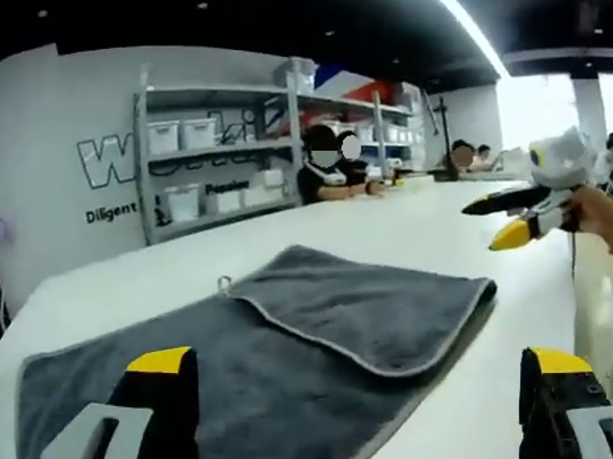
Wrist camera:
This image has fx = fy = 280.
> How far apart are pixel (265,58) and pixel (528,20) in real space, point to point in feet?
12.1
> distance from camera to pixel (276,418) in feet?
0.5
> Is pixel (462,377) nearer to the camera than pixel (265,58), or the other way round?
pixel (462,377)
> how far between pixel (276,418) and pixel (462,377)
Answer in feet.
0.5
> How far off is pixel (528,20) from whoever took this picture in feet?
6.9
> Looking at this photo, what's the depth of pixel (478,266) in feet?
1.2
